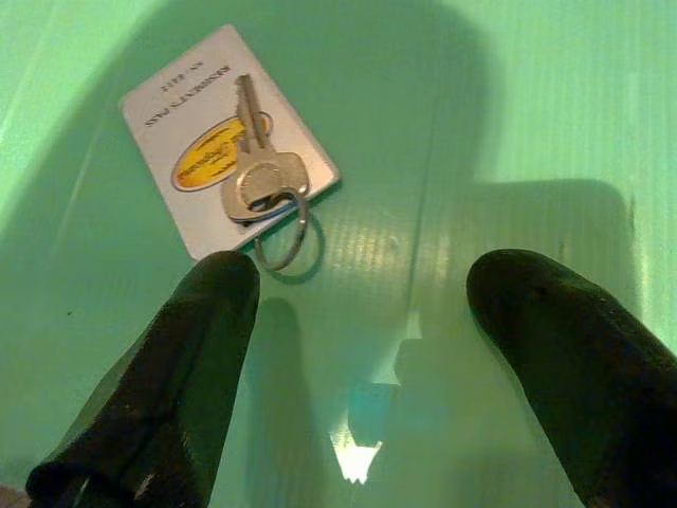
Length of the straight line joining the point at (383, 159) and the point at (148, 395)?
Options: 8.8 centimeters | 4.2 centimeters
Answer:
8.8 centimeters
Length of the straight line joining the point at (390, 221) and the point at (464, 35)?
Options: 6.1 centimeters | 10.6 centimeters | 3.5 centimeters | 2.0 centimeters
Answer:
6.1 centimeters
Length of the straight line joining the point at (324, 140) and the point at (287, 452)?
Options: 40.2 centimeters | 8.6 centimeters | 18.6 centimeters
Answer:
8.6 centimeters
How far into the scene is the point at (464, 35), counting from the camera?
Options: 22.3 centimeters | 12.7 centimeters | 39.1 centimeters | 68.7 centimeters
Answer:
12.7 centimeters
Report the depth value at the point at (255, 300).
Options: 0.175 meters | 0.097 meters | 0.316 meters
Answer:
0.097 meters
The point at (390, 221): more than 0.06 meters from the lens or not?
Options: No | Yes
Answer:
Yes
